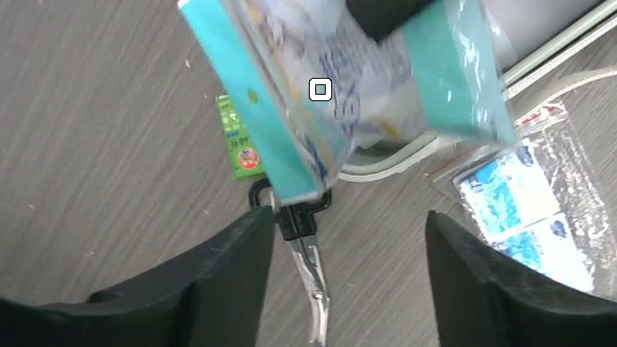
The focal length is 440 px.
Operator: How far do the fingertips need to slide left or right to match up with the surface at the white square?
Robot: left 6 millimetres
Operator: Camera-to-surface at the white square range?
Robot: 102 millimetres
